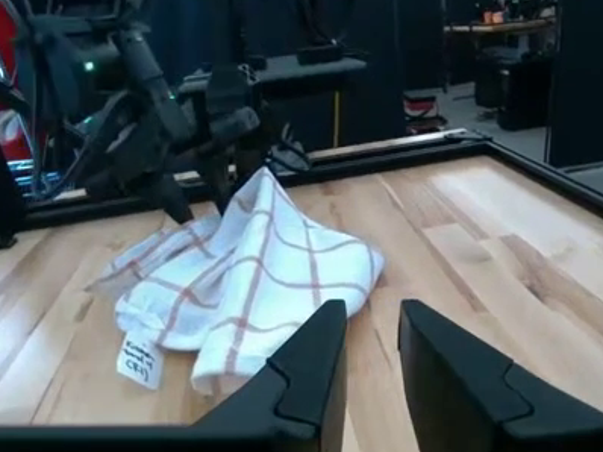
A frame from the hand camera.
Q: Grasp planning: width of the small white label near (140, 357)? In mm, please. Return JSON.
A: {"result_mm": 35}
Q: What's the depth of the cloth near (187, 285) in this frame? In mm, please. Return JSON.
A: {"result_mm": 436}
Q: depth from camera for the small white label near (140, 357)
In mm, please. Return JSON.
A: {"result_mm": 389}
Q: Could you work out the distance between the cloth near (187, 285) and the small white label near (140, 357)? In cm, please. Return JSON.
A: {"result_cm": 7.4}
